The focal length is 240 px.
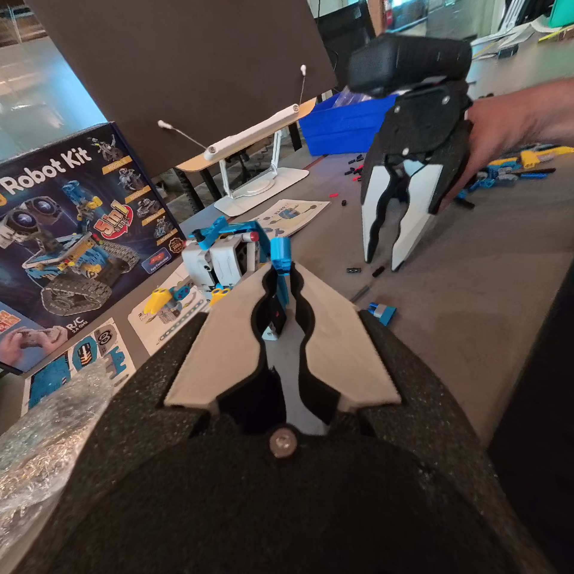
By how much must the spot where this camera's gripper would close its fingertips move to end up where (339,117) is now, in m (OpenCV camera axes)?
(0.119, -0.368, 0.392)

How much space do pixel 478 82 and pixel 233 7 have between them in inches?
27.26

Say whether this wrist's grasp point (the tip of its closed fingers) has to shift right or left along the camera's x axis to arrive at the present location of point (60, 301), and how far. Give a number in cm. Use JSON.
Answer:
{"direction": "left", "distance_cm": 33.9}

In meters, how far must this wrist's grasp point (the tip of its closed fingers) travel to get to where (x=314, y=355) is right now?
0.085

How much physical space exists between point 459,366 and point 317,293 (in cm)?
14.6

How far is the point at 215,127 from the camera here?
1.444ft

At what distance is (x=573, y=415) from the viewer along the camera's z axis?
0.125 metres

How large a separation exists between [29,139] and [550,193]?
436.0 cm

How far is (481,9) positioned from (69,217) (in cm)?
645.1

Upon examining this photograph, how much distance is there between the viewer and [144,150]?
411 millimetres

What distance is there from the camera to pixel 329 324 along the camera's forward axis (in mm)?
89

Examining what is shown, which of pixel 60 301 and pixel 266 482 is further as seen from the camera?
pixel 60 301

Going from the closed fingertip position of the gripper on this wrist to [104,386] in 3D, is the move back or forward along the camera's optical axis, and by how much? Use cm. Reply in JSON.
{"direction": "forward", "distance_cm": 9.8}

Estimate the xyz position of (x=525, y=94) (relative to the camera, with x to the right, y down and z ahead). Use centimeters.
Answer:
(22.1, -17.8, 22.3)

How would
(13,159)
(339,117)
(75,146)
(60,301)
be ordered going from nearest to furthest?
(13,159), (75,146), (60,301), (339,117)

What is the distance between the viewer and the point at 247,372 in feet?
0.232

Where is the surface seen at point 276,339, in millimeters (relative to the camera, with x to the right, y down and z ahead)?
(-11, 54, 249)

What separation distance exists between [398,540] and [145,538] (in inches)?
1.63

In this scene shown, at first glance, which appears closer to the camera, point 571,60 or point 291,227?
point 291,227

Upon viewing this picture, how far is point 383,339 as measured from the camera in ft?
0.270

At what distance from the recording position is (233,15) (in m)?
0.425

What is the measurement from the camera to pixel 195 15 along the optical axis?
0.406 m

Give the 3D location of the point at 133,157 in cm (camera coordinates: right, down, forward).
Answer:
(-24.0, -20.3, 37.7)

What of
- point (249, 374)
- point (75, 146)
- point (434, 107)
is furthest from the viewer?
point (75, 146)

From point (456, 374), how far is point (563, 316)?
80 millimetres

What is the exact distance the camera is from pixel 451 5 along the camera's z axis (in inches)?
153.37

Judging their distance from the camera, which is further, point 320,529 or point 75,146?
point 75,146
